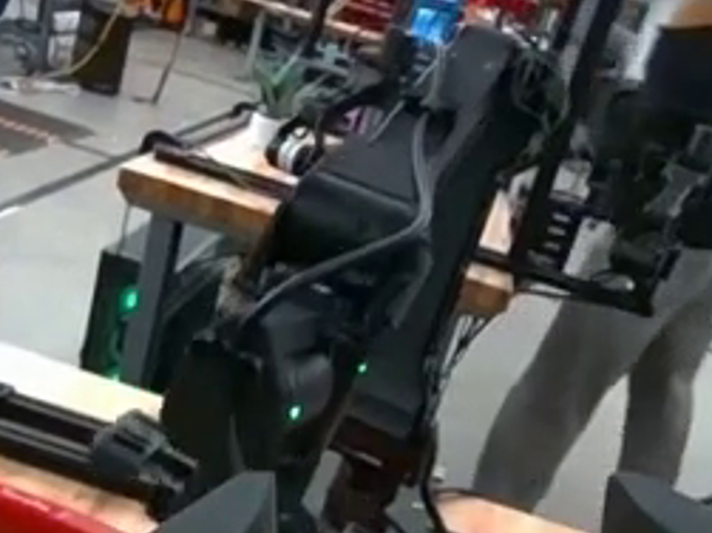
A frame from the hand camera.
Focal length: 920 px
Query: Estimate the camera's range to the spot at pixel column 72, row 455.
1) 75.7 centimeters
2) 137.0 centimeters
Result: 1) 75.7 centimeters
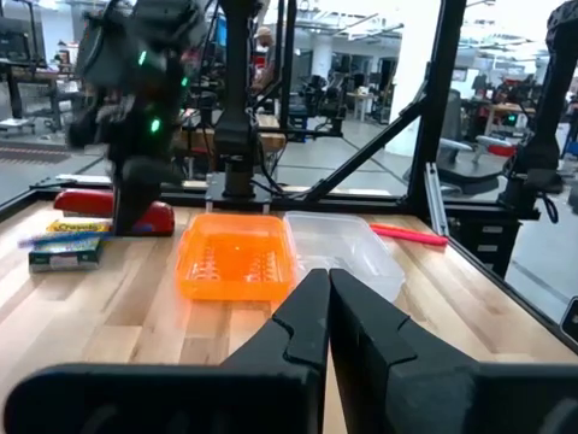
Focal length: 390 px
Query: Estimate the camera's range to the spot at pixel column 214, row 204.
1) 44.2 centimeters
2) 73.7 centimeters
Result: 2) 73.7 centimeters
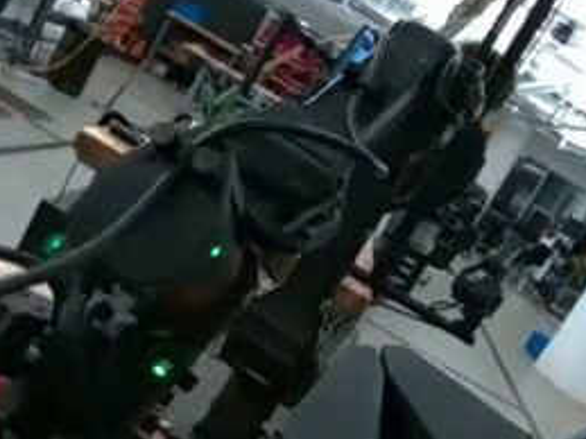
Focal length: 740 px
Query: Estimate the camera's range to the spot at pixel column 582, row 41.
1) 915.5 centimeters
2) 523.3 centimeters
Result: 2) 523.3 centimeters
